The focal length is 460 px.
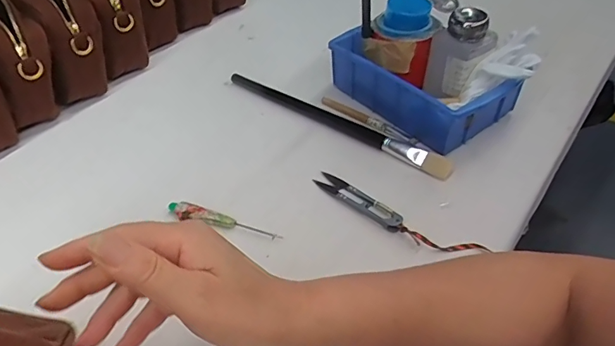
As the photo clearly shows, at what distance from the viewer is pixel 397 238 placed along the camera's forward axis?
41.7 cm

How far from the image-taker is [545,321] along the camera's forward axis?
1.026ft

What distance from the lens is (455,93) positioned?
51.4cm

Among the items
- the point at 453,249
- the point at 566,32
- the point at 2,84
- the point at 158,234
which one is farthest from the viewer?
the point at 566,32

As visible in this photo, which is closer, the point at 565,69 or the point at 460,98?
the point at 460,98

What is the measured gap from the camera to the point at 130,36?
1.939 feet

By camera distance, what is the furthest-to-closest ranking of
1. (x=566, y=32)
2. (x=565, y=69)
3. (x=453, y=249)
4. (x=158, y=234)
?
(x=565, y=69), (x=566, y=32), (x=453, y=249), (x=158, y=234)

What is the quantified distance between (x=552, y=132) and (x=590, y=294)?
0.892 metres

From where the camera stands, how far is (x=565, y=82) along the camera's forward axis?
885mm

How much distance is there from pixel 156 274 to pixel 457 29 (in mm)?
402

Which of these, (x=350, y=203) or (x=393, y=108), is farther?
(x=393, y=108)

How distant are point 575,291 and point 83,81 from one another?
0.555m

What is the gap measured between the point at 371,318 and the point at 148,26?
54.2cm

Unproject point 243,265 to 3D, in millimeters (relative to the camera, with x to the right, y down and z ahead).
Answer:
(-36, 52, 261)

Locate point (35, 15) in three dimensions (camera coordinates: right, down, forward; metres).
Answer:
(-0.304, -0.176, 0.516)

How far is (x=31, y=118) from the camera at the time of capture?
1.762 ft

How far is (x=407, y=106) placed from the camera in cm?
49.5

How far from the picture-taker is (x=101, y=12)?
57.0cm

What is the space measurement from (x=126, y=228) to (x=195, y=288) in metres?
0.055

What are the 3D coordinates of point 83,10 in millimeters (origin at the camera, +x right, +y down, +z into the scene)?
(-261, -189, 536)

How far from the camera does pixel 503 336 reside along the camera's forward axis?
1.013 ft

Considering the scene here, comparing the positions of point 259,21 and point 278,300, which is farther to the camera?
point 259,21

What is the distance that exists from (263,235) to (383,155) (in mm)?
162
